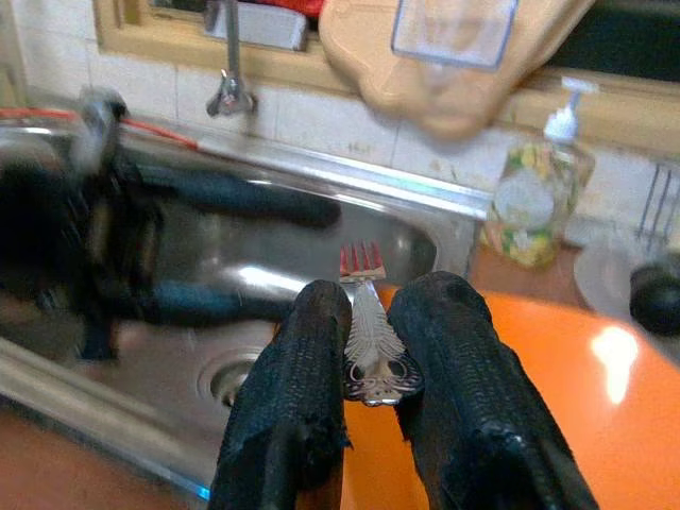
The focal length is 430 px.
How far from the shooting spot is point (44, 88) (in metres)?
0.801

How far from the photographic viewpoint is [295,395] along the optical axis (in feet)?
0.200

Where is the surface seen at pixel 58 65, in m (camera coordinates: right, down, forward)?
(-0.509, -0.336, 0.772)

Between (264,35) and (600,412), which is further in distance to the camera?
(264,35)

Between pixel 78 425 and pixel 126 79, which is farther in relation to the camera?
pixel 126 79

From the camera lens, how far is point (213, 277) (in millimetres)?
604

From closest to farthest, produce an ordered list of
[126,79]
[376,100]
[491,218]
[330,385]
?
[330,385], [491,218], [376,100], [126,79]

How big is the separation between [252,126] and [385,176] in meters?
0.232

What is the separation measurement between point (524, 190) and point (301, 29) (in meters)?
0.407

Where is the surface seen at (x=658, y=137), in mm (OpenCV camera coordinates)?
(360, -129, 484)

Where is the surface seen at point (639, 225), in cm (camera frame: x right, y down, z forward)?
(35.8, -3.1, 51.3)

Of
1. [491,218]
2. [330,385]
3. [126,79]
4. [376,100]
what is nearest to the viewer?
[330,385]

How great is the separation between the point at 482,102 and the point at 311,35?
28.4 centimetres

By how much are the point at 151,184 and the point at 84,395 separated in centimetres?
12.9

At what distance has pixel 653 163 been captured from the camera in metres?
0.493

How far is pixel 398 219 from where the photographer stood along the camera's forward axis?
52.4 cm

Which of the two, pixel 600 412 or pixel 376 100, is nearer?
pixel 600 412

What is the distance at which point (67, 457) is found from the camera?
20.3cm

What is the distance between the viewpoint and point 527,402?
59mm

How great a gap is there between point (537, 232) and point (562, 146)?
87mm

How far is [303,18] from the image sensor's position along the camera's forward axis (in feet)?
2.030

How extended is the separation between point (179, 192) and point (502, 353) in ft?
0.508

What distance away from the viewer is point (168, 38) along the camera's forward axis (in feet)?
2.232
